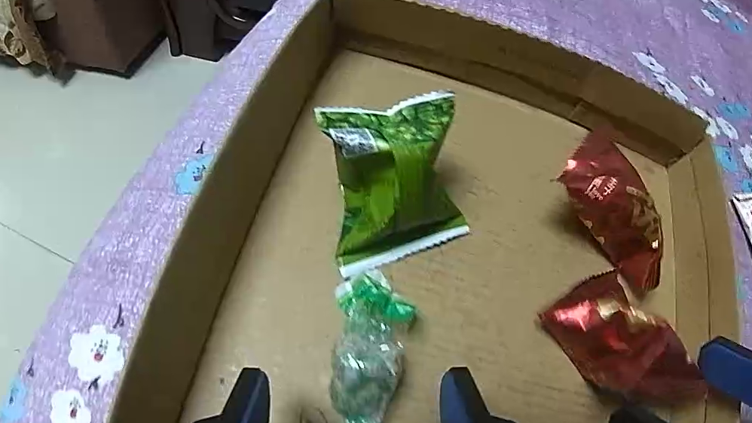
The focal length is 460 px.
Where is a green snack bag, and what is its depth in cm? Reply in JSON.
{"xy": [396, 205], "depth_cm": 15.2}
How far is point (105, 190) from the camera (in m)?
1.064
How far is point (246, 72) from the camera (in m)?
0.212
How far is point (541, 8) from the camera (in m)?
0.246
